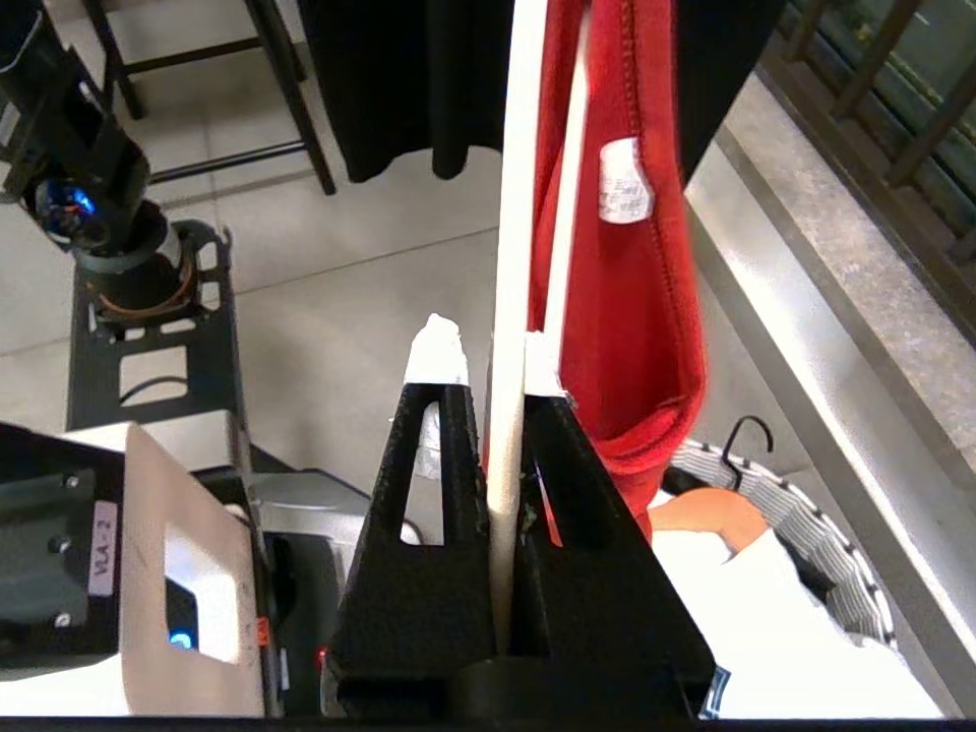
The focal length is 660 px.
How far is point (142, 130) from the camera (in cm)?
152.9
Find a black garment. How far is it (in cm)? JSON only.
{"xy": [411, 54], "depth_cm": 59.0}
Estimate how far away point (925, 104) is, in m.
0.788
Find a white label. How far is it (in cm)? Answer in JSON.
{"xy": [104, 509], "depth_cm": 30.3}
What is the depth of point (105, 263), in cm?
55.4
